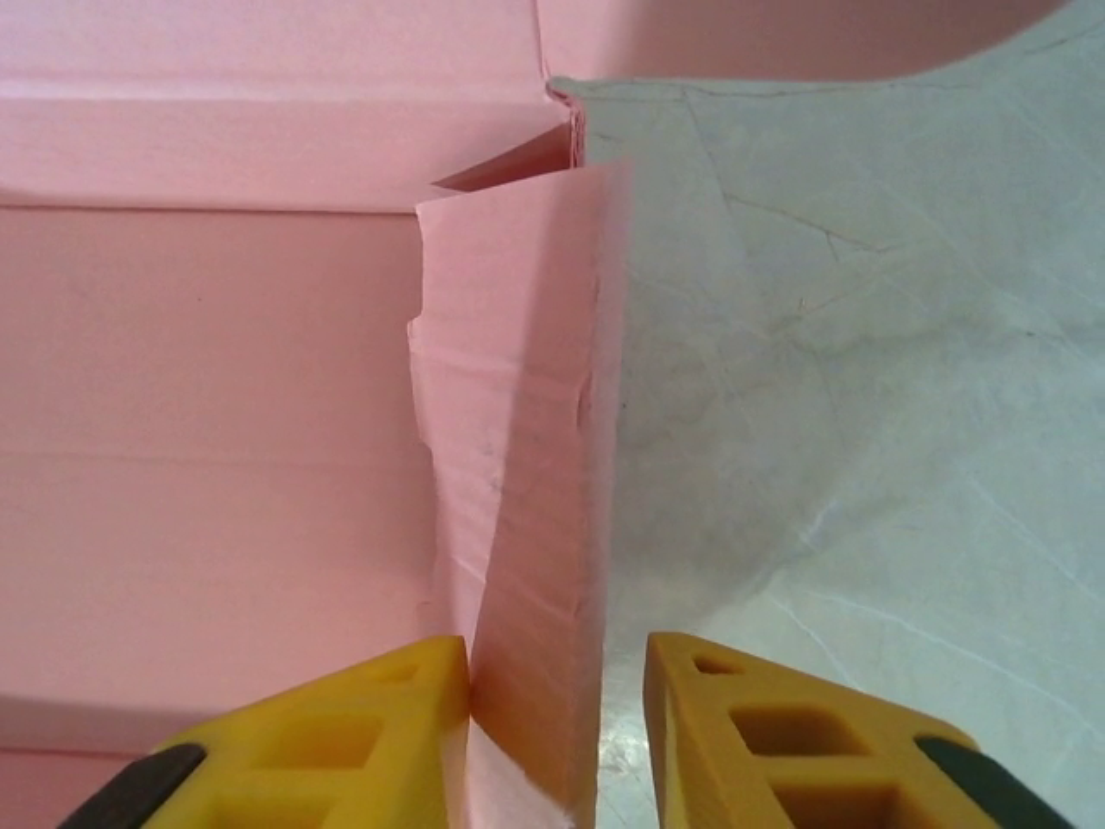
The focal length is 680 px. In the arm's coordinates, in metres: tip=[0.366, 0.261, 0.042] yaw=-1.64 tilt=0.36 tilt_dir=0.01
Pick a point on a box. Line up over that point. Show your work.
Box: pixel (313, 240)
Where the gripper would land: (555, 672)
Error right in the picture ~ -0.039 m
Error up in the picture ~ 0.062 m
Picture right, in the arm's axes = (cos(yaw), sin(yaw)) = (cos(-1.64), sin(-1.64)) = (-0.069, -0.998)
Picture up, in the arm's axes = (-sin(yaw), cos(yaw)) = (0.998, -0.069)
Move = error right * picture right + error up * picture up = -0.039 * (-0.069, -0.998) + 0.062 * (0.998, -0.069) = (0.065, 0.035) m
New position = tip + move = (0.366, 0.261) + (0.065, 0.035) = (0.431, 0.296) m
Length of the move = sqrt(0.065**2 + 0.035**2) = 0.074 m
Lined up already (within 0.02 m)? 0.074 >= 0.02, so no
